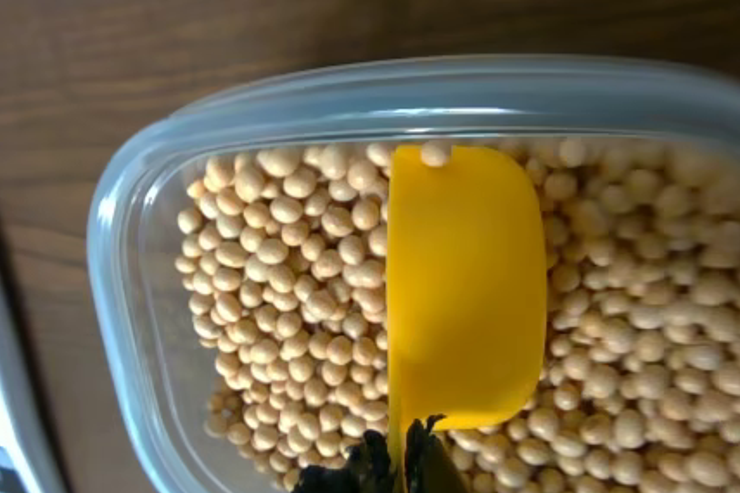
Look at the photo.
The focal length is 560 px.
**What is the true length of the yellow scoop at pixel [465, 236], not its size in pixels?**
5.5 centimeters

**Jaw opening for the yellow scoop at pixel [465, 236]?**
3.1 centimeters

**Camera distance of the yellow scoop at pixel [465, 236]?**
10.8 centimeters

